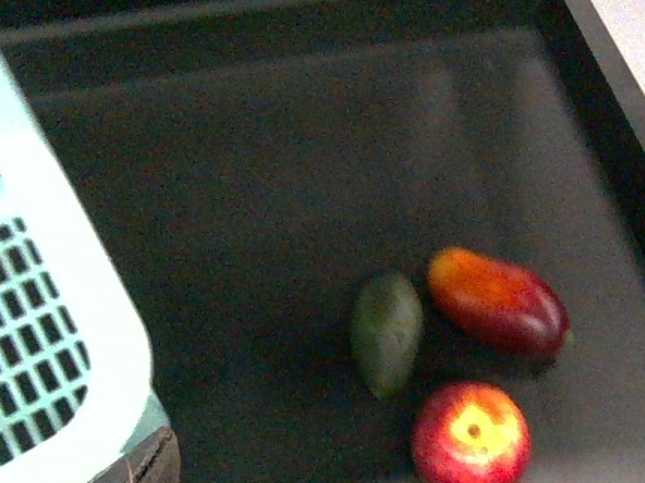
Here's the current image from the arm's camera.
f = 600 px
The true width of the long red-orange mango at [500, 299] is 64 mm.
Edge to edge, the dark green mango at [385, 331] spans 55 mm.
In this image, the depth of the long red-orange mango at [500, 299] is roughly 445 mm.
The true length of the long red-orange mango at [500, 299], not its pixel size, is 113 mm.
